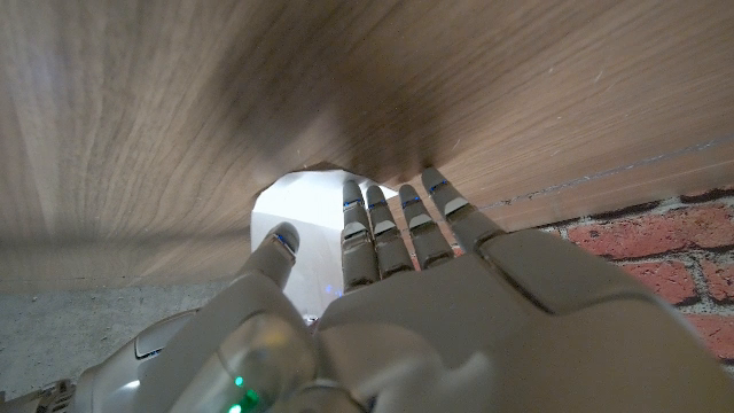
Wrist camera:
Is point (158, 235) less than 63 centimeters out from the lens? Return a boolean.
True
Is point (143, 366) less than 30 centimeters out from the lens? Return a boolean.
True
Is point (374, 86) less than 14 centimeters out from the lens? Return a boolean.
True
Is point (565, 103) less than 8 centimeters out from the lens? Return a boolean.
False
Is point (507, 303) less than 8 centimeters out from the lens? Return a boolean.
True
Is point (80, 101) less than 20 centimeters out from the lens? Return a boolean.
True
